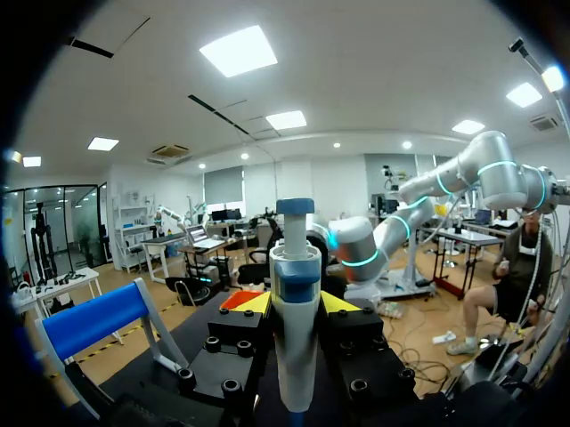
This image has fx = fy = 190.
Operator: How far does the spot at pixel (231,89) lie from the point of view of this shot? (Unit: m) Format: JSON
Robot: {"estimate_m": 1.79}
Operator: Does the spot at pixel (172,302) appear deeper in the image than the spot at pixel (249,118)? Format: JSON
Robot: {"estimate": false}
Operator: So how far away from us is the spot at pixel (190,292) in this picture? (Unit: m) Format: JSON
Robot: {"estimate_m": 1.19}
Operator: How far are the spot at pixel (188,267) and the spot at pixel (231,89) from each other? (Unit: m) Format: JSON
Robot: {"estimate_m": 2.26}
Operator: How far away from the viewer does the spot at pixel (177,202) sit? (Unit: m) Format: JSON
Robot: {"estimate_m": 4.94}
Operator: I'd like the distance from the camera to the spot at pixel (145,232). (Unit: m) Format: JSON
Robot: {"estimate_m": 3.69}
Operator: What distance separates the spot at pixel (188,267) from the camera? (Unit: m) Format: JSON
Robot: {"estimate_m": 2.03}
